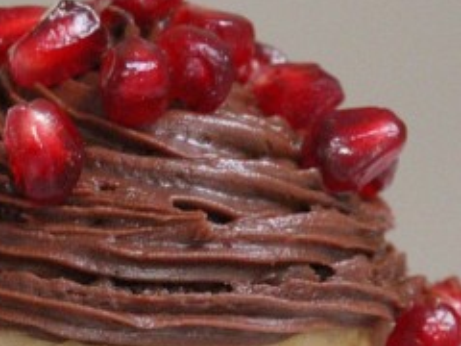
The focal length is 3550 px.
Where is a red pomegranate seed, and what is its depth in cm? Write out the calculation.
Pixel: (43, 150)
Endpoints: (31, 100), (54, 202)
Size in pixels = √((54 - 31)² + (202 - 100)²) = 105 px
Physical size ≈ 1.1 cm
Distance = focal length · physical size / size in pixels = 3550 · 1.1 / 105 = 37.2 cm
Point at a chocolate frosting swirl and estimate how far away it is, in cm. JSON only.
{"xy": [137, 223], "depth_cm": 37.7}
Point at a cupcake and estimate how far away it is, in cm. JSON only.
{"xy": [116, 321], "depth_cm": 37.4}
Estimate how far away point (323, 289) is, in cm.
38.1
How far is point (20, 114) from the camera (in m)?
0.373
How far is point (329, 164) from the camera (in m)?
0.387
